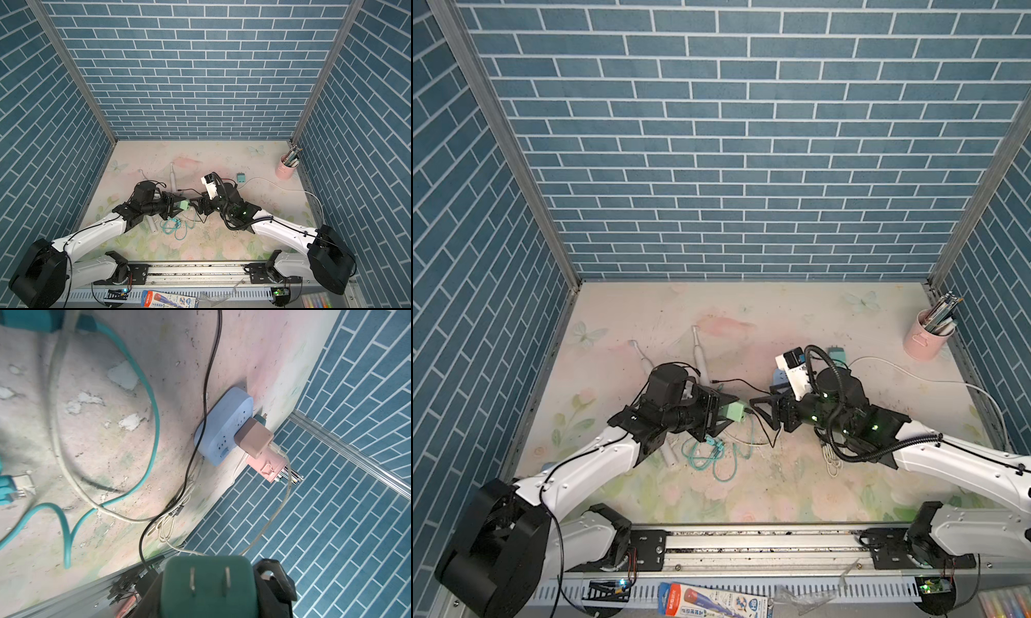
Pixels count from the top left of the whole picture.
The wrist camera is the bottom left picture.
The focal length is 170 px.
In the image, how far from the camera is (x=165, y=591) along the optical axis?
68mm

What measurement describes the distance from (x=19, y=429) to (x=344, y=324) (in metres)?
0.606

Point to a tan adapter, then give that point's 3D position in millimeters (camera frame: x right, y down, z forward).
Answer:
(254, 438), at (72, -33, 257)

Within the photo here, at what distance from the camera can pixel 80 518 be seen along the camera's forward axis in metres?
0.169

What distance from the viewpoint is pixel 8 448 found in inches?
3.77

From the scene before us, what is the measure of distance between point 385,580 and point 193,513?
69.6 centimetres

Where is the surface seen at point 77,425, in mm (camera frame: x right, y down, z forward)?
(-84, -24, 116)

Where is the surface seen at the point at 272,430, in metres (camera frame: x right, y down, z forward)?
(0.265, -0.120, 0.684)

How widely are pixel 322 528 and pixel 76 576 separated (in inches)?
29.53

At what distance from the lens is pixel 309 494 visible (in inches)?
26.69

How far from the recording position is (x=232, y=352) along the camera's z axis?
19.3 centimetres

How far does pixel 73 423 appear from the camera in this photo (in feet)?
0.374

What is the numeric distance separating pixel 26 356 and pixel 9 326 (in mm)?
18

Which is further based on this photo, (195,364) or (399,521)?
(399,521)

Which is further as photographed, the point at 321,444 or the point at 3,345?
the point at 321,444

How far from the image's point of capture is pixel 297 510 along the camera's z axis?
67.3 centimetres

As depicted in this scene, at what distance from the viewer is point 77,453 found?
12.8cm

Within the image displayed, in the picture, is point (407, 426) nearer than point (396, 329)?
No
